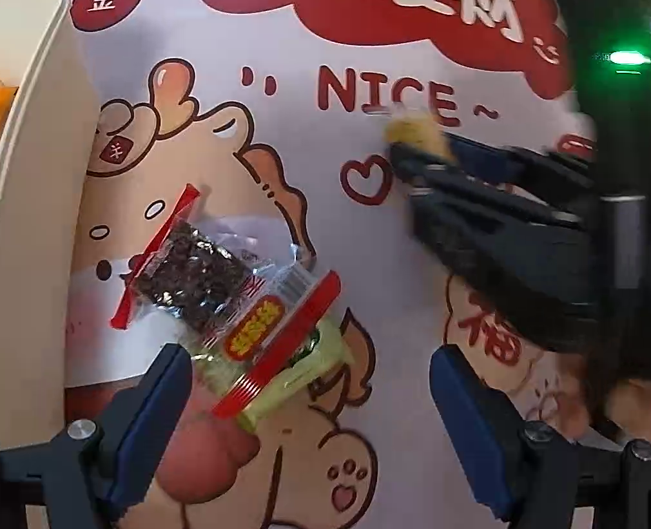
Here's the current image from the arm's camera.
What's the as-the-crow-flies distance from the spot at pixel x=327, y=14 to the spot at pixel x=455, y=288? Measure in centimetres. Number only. 18.7
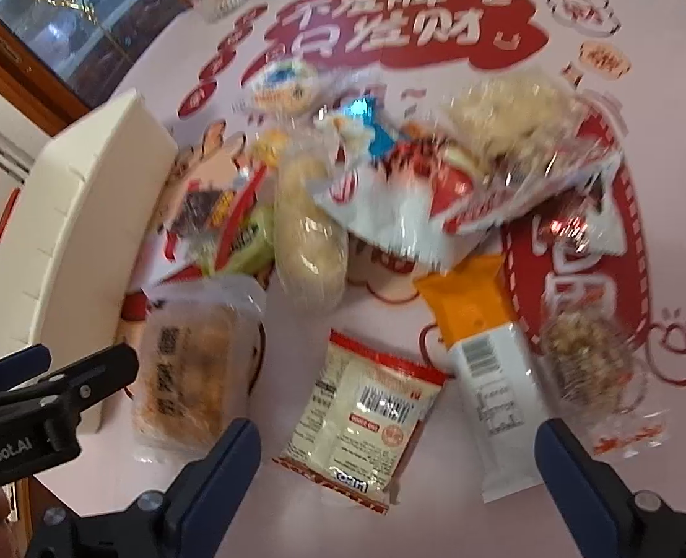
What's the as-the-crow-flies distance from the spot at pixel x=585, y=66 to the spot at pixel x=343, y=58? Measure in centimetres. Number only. 22.3
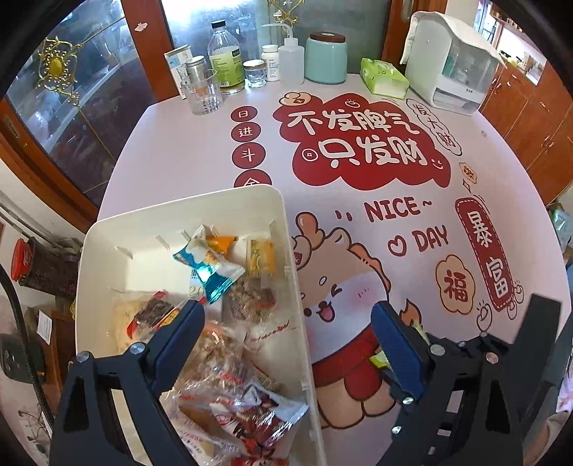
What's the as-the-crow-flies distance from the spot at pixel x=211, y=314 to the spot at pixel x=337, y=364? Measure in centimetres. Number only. 14.3
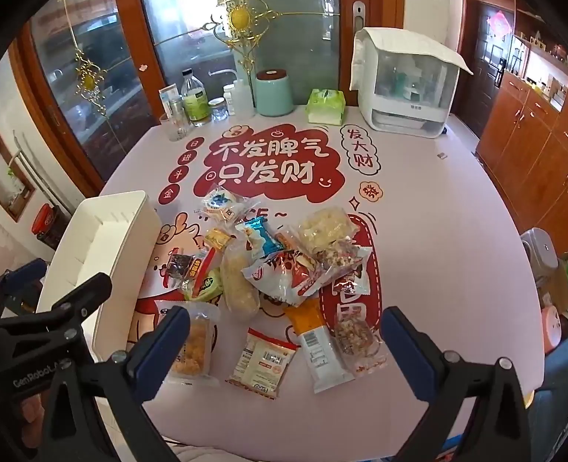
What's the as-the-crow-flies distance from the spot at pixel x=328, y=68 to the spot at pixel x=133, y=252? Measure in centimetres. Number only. 72.2
